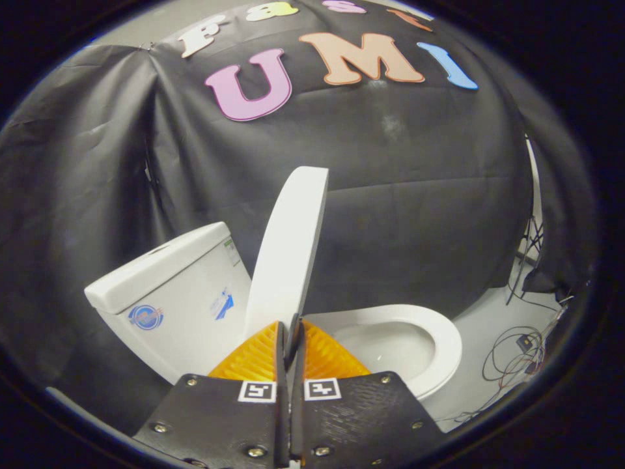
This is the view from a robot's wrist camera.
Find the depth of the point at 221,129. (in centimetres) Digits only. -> 54.8
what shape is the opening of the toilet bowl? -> Oval
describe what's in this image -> A fisheye view past a gripper with orange fingers shows a white toilet with its lid up, in front of a black backdrop with colorful letters on it and cables on the floor to the right.
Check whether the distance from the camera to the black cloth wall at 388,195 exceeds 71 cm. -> no
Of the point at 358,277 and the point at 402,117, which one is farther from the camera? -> point at 358,277
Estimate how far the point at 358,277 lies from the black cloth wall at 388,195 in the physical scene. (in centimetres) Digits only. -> 27.7
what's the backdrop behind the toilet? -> A black cloth or sheet
